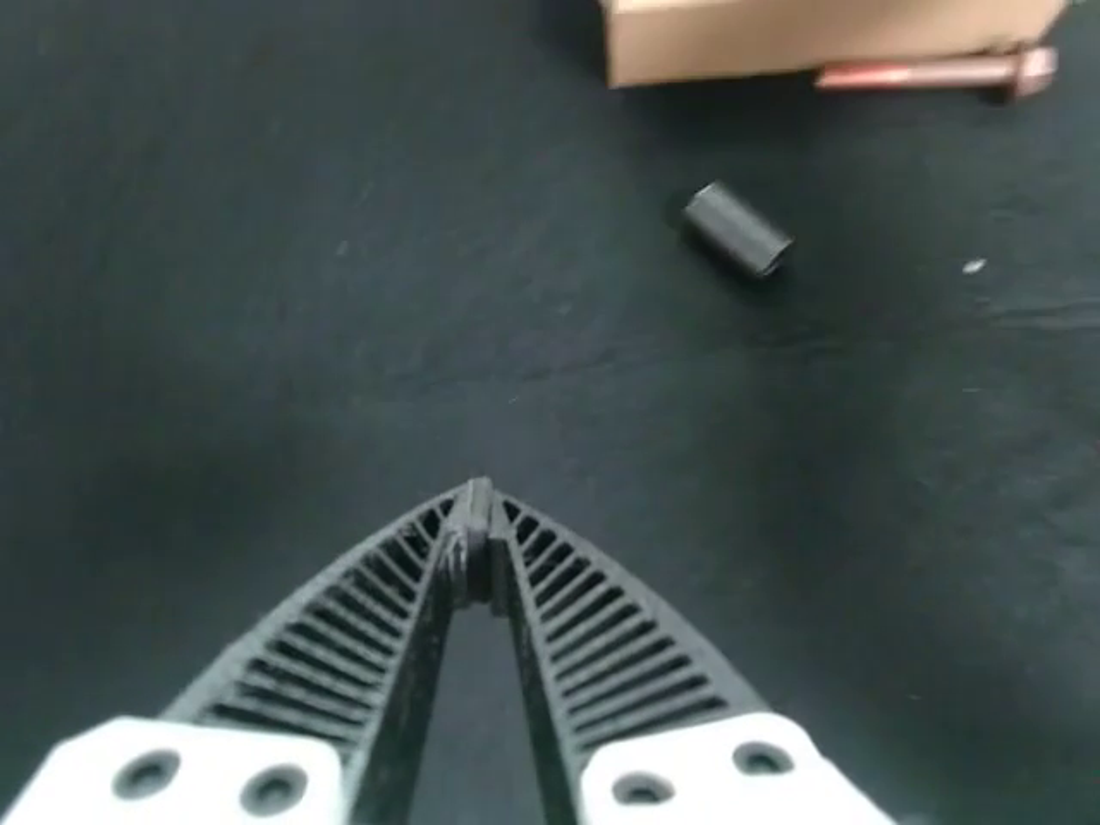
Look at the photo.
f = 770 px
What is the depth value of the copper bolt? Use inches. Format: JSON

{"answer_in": 11}

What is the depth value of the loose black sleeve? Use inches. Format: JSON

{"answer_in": 10}

